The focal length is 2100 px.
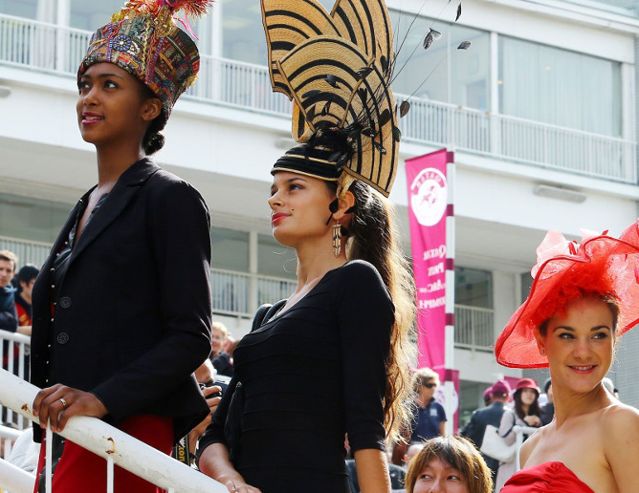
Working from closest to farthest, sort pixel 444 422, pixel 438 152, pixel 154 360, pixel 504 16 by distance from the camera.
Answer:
pixel 154 360 < pixel 444 422 < pixel 438 152 < pixel 504 16

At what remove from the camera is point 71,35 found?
26663 mm

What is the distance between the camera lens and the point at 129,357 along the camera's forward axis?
16.5 ft

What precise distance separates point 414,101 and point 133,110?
2527 centimetres

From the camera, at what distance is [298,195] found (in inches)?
224

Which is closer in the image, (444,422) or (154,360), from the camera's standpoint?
(154,360)

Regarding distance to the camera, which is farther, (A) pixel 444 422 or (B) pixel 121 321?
(A) pixel 444 422

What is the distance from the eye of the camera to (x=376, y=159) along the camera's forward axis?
5.82 m

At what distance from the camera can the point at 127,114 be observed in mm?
5382

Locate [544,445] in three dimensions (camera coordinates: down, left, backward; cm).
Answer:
(57, -64, -597)

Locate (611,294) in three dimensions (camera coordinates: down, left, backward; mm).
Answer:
(137, -831, -5974)

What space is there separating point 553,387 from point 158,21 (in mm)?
1531

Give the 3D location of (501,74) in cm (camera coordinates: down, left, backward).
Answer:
(-263, -277, -3198)

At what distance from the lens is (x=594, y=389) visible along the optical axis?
5.82 m

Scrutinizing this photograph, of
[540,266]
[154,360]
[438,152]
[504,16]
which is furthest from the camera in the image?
[504,16]

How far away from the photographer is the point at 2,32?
2567cm

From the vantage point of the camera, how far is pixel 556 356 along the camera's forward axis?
5918 millimetres

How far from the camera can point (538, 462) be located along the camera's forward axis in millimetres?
5916

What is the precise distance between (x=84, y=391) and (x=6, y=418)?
1039cm

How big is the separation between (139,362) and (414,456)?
3054mm

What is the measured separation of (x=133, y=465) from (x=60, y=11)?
72.1ft

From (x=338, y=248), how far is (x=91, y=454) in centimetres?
104
